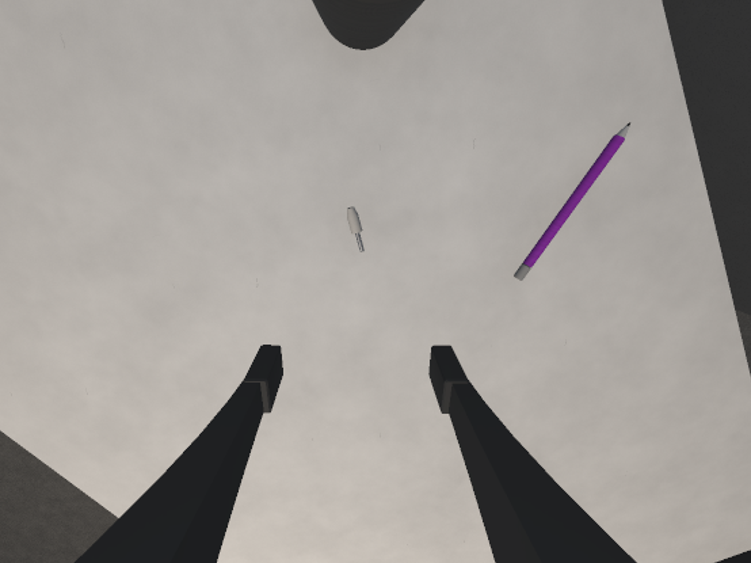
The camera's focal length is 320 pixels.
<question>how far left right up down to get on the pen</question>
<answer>18.1 centimetres to the right / 2.7 centimetres up</answer>
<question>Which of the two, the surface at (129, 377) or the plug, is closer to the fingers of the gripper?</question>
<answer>the plug</answer>
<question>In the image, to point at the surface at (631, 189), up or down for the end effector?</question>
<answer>up</answer>
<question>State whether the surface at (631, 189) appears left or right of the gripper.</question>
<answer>right</answer>
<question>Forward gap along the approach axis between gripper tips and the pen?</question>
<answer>approx. 18.1 centimetres</answer>
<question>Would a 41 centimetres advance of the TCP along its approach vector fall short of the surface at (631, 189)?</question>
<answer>nope</answer>
